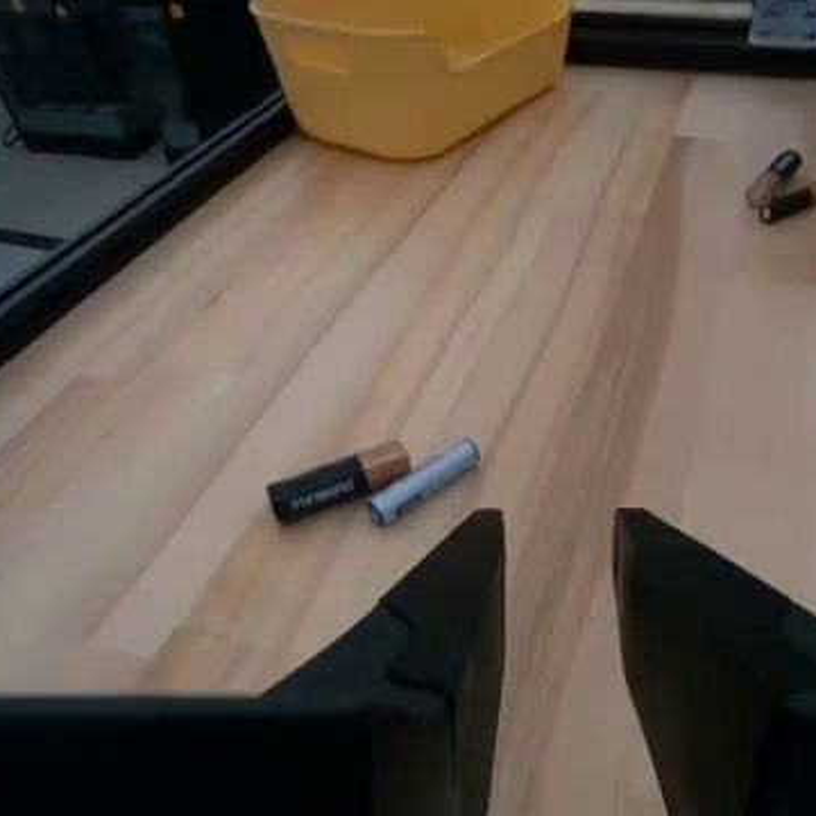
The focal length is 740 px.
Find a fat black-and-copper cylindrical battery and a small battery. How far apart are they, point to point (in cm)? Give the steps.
Fat black-and-copper cylindrical battery: at (352, 477), depth ≈ 24.9 cm
Small battery: at (452, 463), depth ≈ 25.4 cm
Difference across the image ≈ 3.4 cm
Depth difference = 25.4 - 24.9 = 0.5 cm
Distance = √(difference across the image² + depth difference²) = √(3.4² + 0.5²) = 3.4 cm
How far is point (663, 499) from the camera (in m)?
0.25
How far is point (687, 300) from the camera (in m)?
0.33
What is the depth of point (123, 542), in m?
0.24
